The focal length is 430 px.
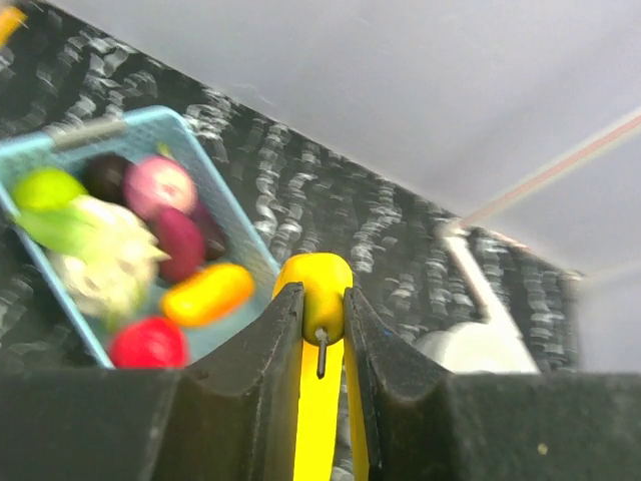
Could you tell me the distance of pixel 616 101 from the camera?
600 millimetres

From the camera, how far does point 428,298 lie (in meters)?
0.735

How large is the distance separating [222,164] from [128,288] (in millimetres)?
265

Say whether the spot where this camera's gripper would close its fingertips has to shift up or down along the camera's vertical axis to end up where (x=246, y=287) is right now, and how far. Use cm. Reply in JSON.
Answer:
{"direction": "down", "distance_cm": 3.8}

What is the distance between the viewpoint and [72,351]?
18.03 inches

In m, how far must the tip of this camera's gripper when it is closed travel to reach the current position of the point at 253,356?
0.065

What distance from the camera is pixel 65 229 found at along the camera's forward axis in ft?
1.336

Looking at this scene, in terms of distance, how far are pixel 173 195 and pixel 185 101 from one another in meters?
0.233

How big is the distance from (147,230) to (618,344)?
0.916m

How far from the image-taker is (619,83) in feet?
1.891

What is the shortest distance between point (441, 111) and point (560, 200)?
1.011 ft

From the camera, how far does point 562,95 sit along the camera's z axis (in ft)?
1.989

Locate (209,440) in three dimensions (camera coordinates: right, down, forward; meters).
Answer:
(-0.011, 0.020, 0.043)

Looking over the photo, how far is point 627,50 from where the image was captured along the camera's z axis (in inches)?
21.18

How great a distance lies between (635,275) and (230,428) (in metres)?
1.088

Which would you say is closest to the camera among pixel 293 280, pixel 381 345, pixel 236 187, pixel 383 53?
pixel 381 345

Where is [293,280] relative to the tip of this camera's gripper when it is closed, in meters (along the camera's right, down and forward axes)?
(-0.010, -0.006, 0.000)

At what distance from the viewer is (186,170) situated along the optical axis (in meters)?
0.559

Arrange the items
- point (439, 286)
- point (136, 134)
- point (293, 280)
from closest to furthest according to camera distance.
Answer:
point (293, 280) → point (136, 134) → point (439, 286)

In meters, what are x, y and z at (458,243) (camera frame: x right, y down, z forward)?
(0.252, 0.005, 0.788)

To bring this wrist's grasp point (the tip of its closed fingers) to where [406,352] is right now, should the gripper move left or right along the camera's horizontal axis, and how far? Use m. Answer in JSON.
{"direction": "right", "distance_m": 0.017}

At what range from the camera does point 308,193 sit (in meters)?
0.700

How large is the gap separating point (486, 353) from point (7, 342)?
616mm

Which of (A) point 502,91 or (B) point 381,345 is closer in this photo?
(B) point 381,345

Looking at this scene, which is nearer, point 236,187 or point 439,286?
point 236,187

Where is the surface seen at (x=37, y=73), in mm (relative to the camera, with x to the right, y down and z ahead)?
(-366, -216, 563)

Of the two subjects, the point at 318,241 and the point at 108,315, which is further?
the point at 318,241
